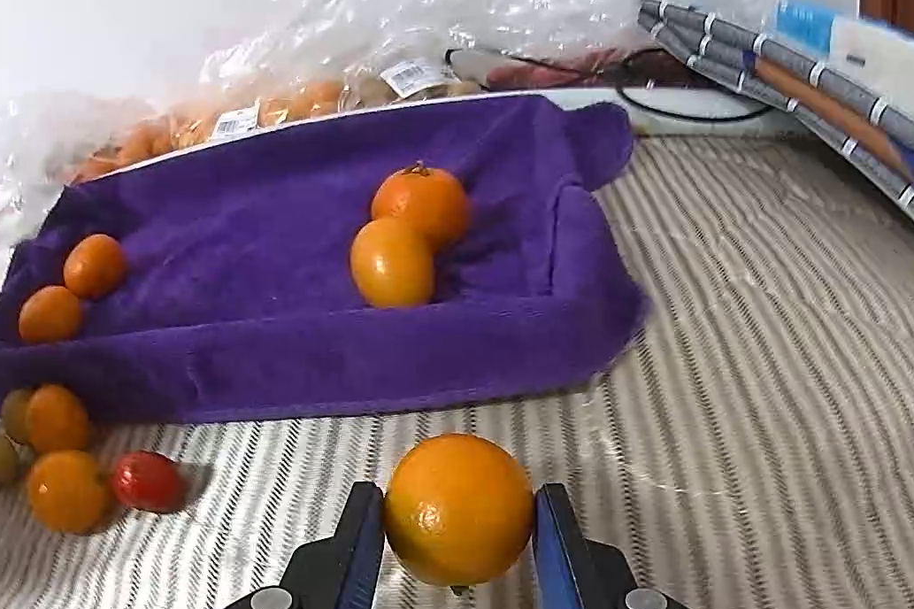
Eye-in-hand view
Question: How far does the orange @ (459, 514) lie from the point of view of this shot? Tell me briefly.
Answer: The distance between the lens and the orange @ (459, 514) is 10.5 cm.

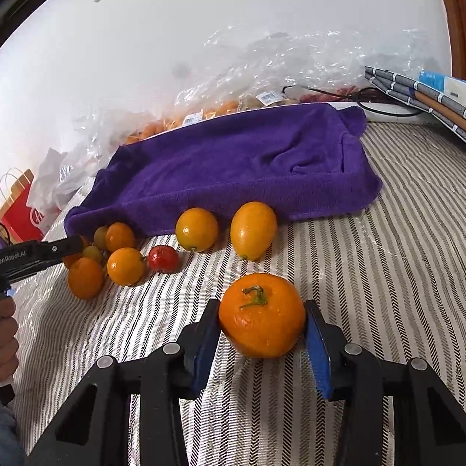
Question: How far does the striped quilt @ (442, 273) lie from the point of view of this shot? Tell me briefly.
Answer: The distance between the lens and the striped quilt @ (442, 273) is 11.8 cm.

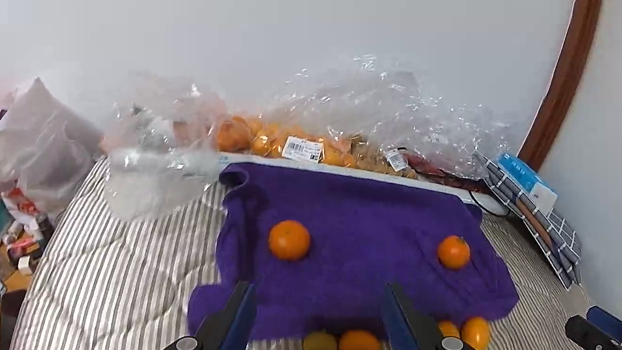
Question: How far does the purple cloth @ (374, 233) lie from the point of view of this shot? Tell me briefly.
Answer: The distance between the lens and the purple cloth @ (374, 233) is 36.1 cm.

